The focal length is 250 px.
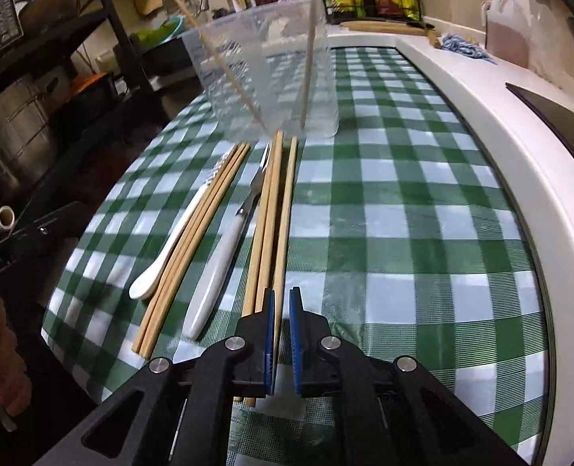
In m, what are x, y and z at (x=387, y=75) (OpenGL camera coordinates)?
(0.186, 0.287, -0.354)

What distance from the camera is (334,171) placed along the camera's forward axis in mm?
211

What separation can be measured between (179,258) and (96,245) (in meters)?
0.148

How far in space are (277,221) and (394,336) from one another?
4.61 inches

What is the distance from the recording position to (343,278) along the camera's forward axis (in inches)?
5.86

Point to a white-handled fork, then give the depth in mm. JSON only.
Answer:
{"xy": [220, 263], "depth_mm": 163}

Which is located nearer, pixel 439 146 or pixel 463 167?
pixel 463 167

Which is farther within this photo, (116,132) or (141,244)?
(116,132)

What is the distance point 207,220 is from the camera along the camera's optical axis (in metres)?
0.202

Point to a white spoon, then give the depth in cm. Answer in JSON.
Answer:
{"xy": [150, 280], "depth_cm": 16.5}

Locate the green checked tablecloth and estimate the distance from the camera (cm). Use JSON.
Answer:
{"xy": [400, 215], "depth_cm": 16.8}

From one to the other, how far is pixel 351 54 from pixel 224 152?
474 millimetres

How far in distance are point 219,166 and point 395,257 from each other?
0.197 metres

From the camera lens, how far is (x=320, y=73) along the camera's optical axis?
20.0 cm

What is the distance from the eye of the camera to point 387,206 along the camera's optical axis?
175mm

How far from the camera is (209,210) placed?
0.209 metres

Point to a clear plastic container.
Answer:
[272,67]

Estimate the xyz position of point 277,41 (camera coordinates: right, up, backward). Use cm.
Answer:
(-0.8, 17.7, -17.6)

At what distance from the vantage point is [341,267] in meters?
0.154

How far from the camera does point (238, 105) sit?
0.245m

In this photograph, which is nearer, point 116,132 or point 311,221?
point 311,221
